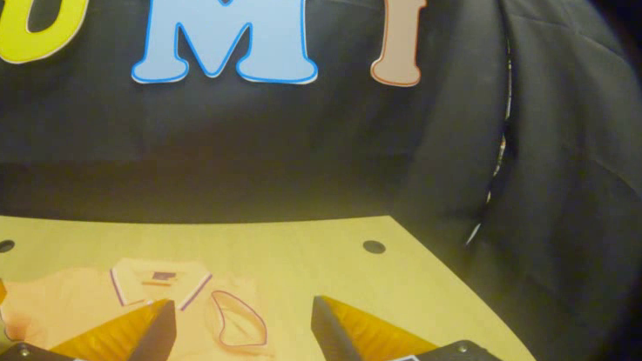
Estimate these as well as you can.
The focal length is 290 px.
From the viewpoint, the surface at (261, 234) is farther than the purple-and-white striped collar located at (197, 290) by approximately 20.7 cm.
Of the two, the surface at (413, 92) and the surface at (239, 146), the one nearest the camera is the surface at (239, 146).
The camera sees the surface at (94, 354) at a depth of 5.7 cm.
Out of the surface at (347, 109) and the surface at (146, 79), the one further from the camera is the surface at (347, 109).
Measured from the camera, the surface at (454, 240) is 78.0 cm away.
The straight-line distance between the purple-and-white striped collar located at (197, 290) and the surface at (239, 146) is 31.5 cm.
